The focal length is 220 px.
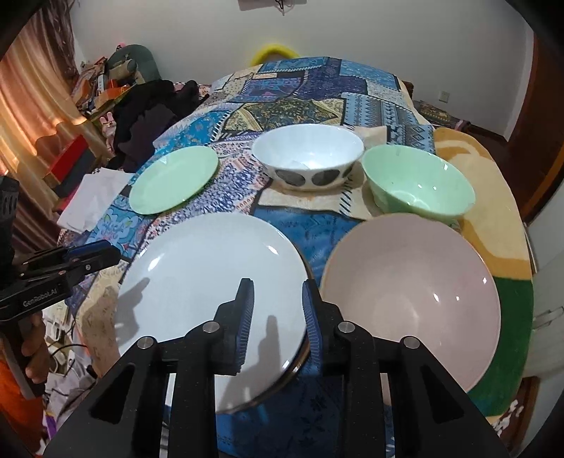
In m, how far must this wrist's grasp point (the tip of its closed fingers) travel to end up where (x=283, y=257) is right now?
0.057

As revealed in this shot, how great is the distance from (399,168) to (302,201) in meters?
0.141

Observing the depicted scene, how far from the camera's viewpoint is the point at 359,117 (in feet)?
1.310

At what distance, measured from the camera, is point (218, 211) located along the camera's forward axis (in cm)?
25.6

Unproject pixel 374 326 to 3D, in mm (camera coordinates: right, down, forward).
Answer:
(80, 74, 152)

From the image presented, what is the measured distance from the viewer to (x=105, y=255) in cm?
16.3

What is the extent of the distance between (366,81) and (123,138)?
31.38 inches

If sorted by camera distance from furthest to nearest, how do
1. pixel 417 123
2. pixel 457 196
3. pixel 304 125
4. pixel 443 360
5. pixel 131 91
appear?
pixel 131 91 > pixel 417 123 > pixel 304 125 > pixel 457 196 > pixel 443 360

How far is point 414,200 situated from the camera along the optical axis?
0.758 ft

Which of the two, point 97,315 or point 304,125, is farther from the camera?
point 304,125

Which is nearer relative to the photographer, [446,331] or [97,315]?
[446,331]

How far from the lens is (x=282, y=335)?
0.473ft

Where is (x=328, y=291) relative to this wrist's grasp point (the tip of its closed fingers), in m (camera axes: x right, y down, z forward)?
(0.034, 0.002, 0.009)

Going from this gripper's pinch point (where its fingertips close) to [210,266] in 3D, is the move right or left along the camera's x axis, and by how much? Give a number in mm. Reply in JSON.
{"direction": "left", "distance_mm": 65}

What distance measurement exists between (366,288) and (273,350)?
88 mm

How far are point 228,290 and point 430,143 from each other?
35.8cm

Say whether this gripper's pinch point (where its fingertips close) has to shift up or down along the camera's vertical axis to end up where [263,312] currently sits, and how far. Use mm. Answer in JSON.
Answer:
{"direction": "down", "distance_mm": 25}

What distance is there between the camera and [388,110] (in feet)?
1.269

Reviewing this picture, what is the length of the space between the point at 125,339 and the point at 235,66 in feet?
5.272

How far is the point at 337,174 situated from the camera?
225 mm

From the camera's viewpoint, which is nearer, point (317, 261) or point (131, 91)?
point (317, 261)

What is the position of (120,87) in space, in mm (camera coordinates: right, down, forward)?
(-1084, -1020, 954)

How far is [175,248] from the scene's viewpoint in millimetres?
217

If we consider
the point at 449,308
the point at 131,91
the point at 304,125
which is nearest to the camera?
the point at 449,308

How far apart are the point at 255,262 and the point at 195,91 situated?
849 mm

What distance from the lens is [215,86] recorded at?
0.704m

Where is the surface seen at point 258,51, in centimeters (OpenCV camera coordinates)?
(-11.1, -118.9, 104.9)
